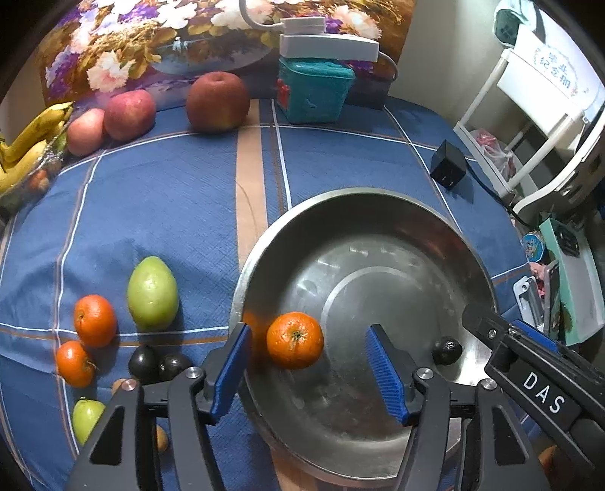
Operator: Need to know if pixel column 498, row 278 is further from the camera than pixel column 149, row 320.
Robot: Yes.
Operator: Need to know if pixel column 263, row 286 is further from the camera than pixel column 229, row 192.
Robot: No.
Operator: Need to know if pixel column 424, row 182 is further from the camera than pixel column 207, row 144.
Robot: Yes.
